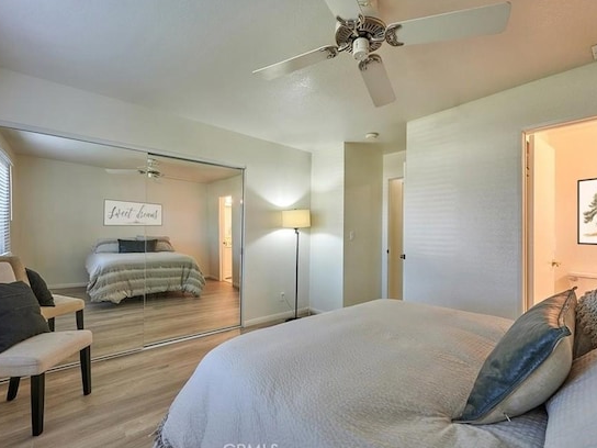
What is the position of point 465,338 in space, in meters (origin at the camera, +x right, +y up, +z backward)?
(0.80, -0.55, -1.40)

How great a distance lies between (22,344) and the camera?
1.97 m

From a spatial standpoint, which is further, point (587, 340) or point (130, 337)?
point (130, 337)

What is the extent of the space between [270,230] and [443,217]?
223 centimetres

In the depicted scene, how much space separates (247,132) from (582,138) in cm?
404

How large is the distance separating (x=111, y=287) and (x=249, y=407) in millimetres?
2904

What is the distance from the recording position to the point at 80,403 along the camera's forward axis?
7.36 ft

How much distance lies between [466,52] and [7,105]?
11.4 feet

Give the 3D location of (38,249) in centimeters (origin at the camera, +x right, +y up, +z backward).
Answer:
(-229, -23, -288)

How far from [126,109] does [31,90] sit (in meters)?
0.68

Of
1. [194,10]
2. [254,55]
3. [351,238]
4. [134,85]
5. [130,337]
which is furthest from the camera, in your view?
[351,238]

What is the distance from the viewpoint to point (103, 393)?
2.37m

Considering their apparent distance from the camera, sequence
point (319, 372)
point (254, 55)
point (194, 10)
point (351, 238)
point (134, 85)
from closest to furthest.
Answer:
point (319, 372), point (194, 10), point (254, 55), point (134, 85), point (351, 238)

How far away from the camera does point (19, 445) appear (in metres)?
1.83

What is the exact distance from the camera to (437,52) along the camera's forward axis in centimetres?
200

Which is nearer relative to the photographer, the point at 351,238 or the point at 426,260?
the point at 426,260

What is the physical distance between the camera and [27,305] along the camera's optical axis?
214 centimetres

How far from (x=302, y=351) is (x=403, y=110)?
2604mm

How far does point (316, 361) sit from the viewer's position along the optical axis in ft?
3.87

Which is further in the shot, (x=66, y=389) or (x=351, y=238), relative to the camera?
(x=351, y=238)

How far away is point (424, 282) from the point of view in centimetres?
311

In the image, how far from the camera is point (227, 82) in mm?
2568

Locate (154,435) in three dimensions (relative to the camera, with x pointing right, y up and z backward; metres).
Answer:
(-0.84, -1.25, -1.86)
